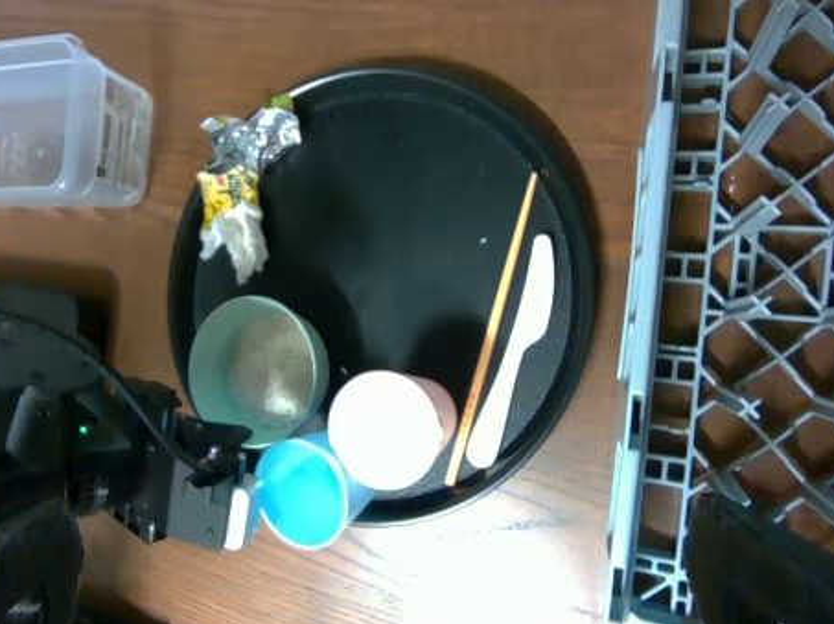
Laterally, the rack at pixel 831,277 lies away from the gripper tips by 271 millimetres right.
In camera coordinates, the rack at pixel 831,277 has a depth of 361 millimetres.
